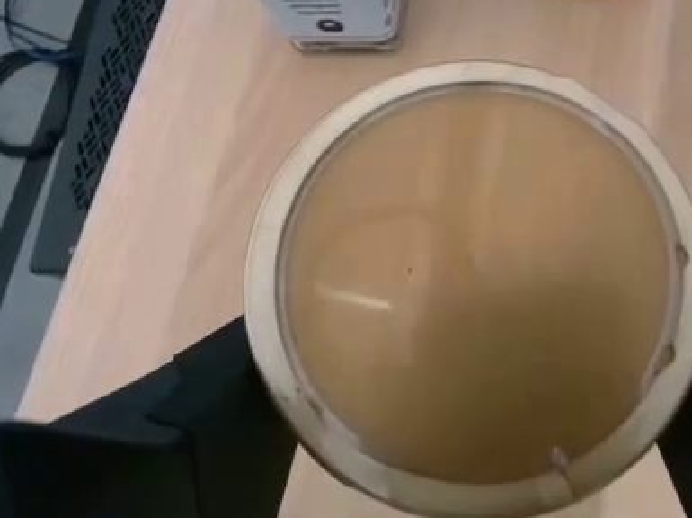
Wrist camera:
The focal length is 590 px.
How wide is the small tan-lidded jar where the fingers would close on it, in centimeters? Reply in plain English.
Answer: I'd put it at 6.1 centimeters.
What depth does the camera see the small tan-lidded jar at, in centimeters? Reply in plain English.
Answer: 7.8 centimeters from the camera.
